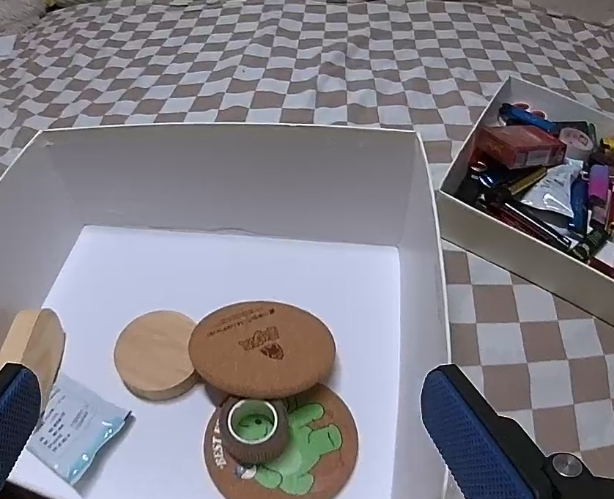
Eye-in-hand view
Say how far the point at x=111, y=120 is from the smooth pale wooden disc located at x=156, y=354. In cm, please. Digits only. 36.0
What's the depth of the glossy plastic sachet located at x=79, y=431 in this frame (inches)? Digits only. 10.3
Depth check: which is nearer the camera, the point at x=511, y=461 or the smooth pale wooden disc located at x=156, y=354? point at x=511, y=461
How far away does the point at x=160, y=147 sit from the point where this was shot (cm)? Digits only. 32.6
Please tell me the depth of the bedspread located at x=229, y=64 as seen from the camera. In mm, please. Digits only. 599
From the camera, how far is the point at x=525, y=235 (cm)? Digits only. 33.4
